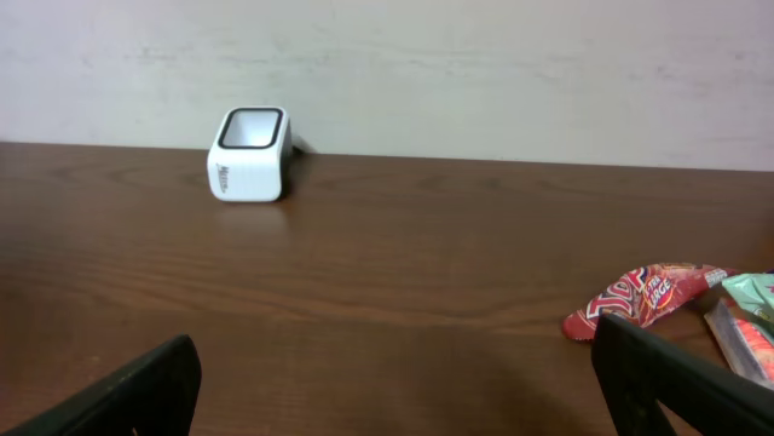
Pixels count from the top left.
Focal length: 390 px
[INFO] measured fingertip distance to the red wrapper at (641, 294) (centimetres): 30.5
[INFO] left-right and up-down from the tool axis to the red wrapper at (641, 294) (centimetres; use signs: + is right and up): 20.8, -11.7
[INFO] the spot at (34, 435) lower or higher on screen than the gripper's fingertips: lower
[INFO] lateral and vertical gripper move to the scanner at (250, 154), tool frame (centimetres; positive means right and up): -16.1, -5.6
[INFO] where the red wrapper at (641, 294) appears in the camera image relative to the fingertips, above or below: above
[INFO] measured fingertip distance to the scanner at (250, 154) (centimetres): 41.9
